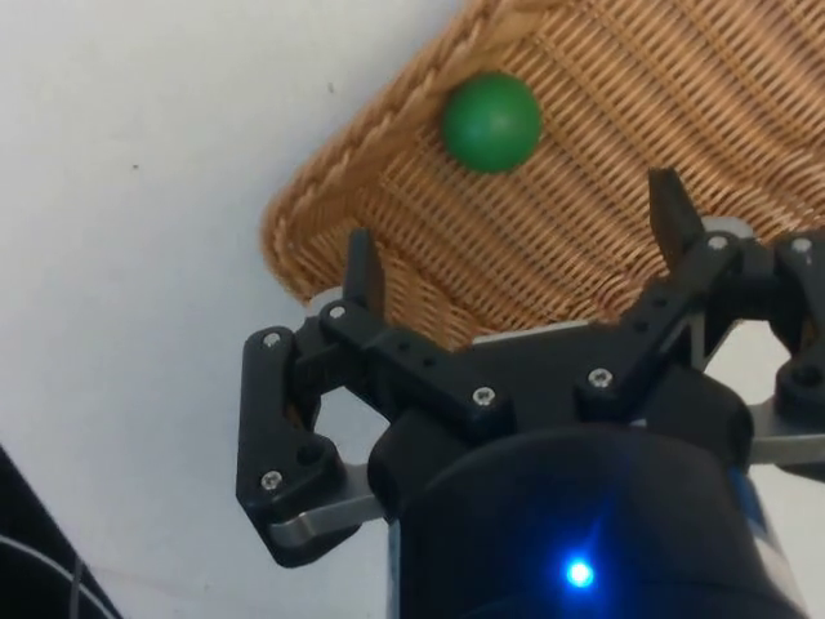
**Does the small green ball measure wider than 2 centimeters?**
Yes

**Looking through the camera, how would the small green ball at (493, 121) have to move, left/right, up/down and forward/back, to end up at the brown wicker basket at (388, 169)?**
Left: 4.6 centimeters, down: 0.8 centimeters, forward: 6.0 centimeters

